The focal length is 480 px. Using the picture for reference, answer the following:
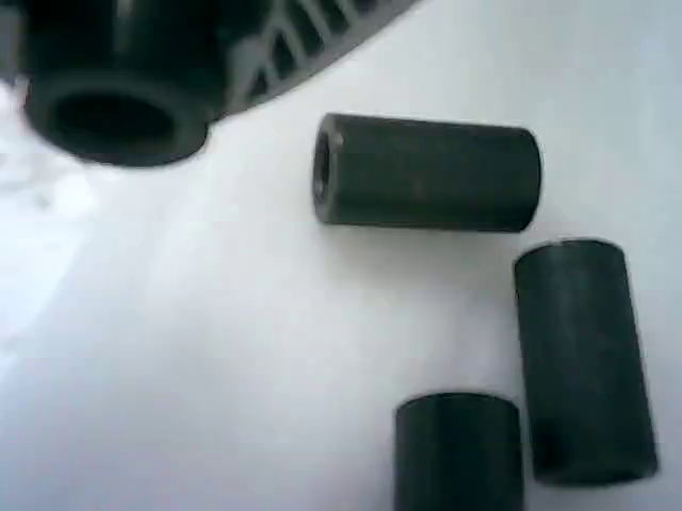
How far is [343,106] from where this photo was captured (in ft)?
0.537

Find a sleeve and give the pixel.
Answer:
(112, 128)

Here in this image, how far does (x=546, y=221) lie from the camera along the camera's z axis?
176 millimetres

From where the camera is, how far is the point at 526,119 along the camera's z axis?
164mm
